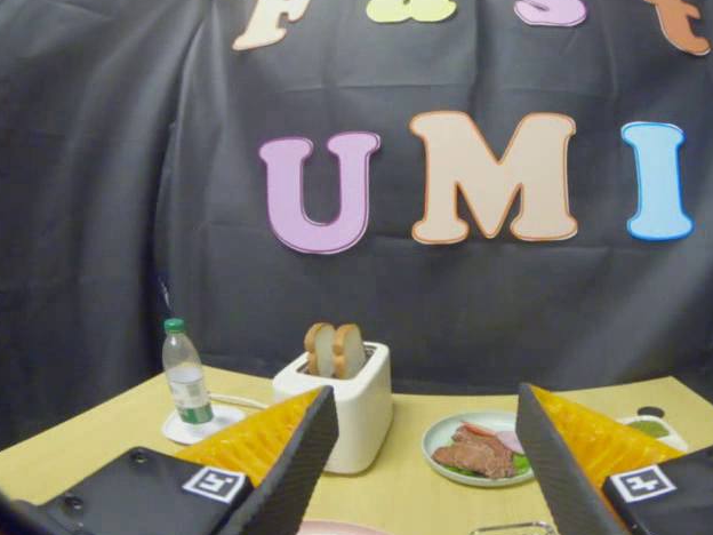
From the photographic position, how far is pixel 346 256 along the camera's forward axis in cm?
80.2

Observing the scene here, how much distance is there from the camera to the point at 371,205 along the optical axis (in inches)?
30.30

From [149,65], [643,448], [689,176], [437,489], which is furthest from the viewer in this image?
[149,65]

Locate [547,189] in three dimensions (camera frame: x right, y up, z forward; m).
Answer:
(0.374, 0.178, 0.656)

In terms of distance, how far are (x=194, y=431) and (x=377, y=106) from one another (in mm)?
805

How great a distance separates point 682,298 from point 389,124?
77.9 cm

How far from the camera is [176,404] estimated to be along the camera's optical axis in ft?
1.772

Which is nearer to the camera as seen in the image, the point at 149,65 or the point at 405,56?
the point at 405,56

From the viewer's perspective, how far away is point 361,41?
2.377 feet

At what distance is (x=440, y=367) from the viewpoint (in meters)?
0.782

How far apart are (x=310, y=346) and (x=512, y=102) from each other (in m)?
0.656

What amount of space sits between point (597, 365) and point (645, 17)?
990 mm

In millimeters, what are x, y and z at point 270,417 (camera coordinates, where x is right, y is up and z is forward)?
(-33, -61, 121)

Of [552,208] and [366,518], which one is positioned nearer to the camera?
[366,518]

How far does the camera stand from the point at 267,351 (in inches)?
35.37

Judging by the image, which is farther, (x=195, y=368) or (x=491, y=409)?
(x=491, y=409)

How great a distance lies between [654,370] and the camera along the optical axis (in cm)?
61.9

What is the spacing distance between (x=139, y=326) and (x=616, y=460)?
110.1cm

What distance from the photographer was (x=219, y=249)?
896 mm

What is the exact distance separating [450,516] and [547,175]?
0.701 meters

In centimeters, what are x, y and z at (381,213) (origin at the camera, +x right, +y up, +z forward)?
(4.9, 12.8, 76.6)

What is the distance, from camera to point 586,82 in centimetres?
58.9

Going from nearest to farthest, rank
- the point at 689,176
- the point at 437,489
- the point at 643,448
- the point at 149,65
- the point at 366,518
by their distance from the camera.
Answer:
the point at 643,448
the point at 366,518
the point at 437,489
the point at 689,176
the point at 149,65
